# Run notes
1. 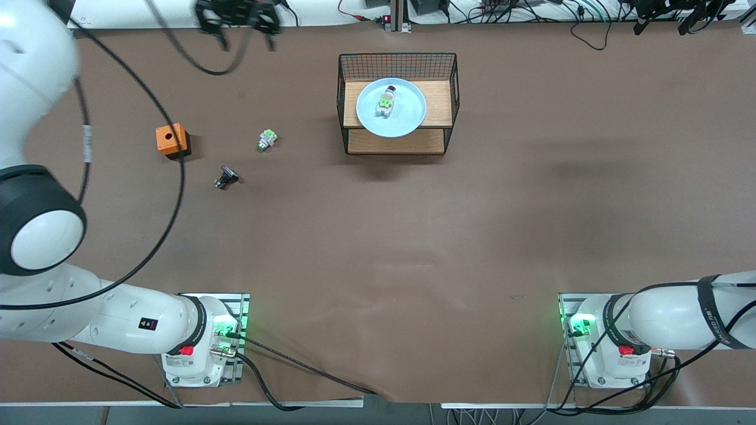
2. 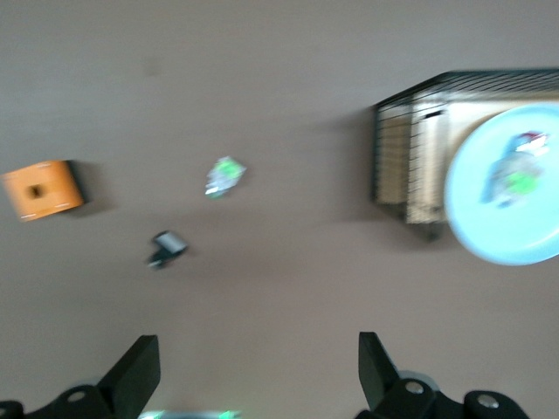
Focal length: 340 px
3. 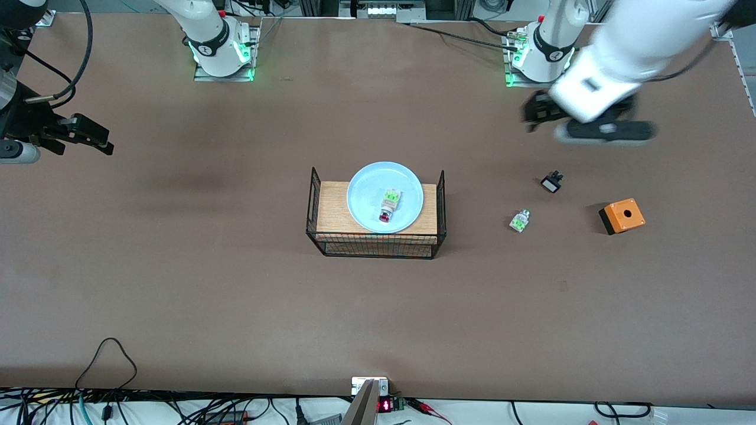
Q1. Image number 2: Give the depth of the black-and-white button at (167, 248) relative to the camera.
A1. 0.562 meters

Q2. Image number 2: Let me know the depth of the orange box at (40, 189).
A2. 0.516 meters

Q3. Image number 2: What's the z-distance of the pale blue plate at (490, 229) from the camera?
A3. 0.414 meters

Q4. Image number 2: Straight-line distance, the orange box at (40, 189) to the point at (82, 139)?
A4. 0.104 meters

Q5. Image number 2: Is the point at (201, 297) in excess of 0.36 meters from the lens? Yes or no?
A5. yes

